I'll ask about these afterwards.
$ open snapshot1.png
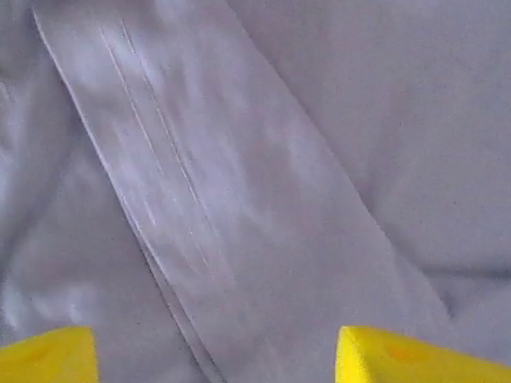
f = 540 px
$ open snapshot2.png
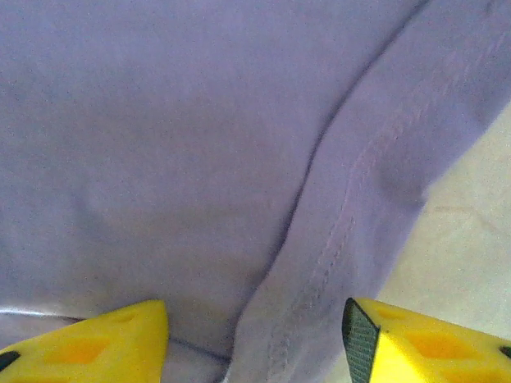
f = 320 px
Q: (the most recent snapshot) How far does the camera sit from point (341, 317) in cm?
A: 10.4
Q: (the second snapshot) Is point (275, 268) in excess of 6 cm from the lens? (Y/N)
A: Y
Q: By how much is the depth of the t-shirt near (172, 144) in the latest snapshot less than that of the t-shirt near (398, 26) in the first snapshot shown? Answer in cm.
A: 13.6
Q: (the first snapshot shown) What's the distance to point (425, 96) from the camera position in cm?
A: 24.1
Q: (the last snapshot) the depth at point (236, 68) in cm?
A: 8.2
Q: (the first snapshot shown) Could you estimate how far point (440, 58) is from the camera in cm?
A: 23.9
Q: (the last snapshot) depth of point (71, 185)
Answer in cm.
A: 8.3
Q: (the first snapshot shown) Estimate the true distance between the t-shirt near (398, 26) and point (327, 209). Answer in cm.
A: 8.0
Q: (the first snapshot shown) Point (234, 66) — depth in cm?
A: 18.5
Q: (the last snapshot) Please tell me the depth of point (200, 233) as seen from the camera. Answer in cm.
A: 9.0
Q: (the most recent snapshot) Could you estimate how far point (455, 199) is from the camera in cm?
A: 10.2
